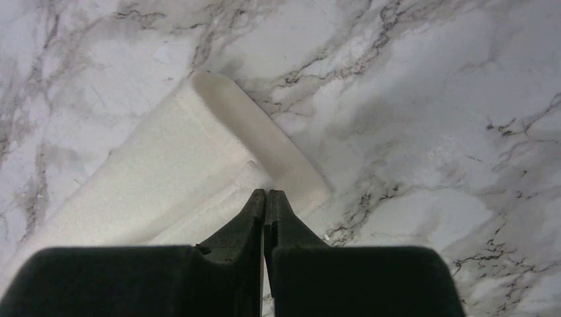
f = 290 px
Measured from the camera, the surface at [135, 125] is 8.9 inches away.
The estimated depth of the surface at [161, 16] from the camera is 8.1 inches.
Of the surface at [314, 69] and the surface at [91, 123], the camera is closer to the surface at [314, 69].
